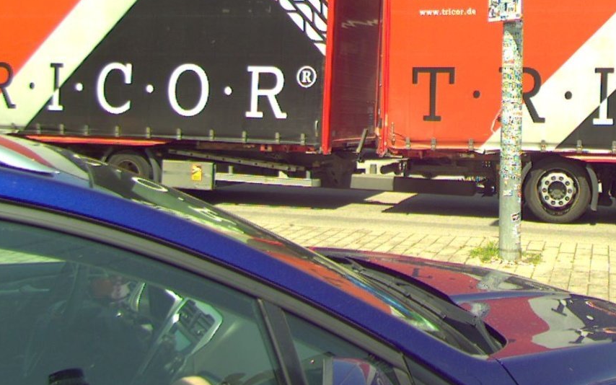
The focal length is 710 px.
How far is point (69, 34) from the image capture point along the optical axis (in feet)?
39.1

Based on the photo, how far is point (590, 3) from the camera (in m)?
8.78

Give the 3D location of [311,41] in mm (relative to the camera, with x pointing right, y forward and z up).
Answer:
(72, 11027, 2252)

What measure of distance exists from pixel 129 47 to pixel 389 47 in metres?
4.11

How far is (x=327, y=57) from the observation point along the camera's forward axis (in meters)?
11.7

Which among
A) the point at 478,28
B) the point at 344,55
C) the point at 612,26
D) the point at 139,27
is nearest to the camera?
the point at 612,26

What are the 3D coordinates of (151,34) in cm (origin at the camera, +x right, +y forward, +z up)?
(-238, 1128, 235)

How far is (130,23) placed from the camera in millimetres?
11398

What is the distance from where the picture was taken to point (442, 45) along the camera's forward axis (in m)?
9.58

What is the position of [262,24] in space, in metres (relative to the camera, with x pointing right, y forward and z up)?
(-0.64, 10.44, 2.36)

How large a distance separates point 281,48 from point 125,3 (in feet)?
8.79

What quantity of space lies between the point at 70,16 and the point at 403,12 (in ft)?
17.8

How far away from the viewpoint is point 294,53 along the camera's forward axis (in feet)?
34.2

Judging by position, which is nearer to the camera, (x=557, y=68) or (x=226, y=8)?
(x=557, y=68)

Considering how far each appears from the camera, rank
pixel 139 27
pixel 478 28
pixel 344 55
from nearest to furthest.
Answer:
pixel 478 28, pixel 344 55, pixel 139 27

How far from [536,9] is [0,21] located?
28.3ft

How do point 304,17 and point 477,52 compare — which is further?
point 304,17

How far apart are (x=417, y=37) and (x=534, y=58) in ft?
5.46

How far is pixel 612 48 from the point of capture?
28.7ft

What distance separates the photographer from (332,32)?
1186 cm

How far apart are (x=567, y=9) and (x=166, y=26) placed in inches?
236

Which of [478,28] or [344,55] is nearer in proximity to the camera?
[478,28]

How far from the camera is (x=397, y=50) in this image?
981cm
